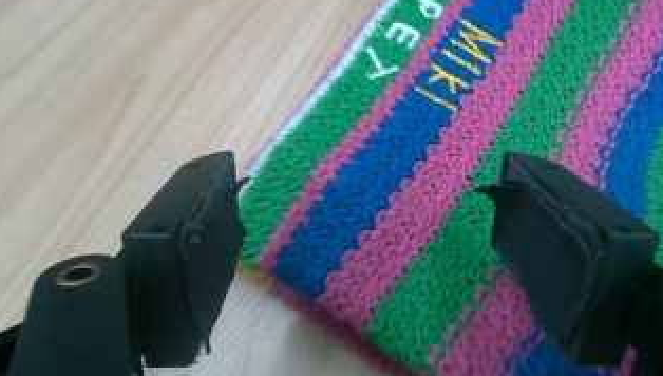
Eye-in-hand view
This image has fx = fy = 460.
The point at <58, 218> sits fifteen centimetres from the camera.
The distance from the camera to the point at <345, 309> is ten centimetres.
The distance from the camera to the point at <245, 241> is twelve centimetres.
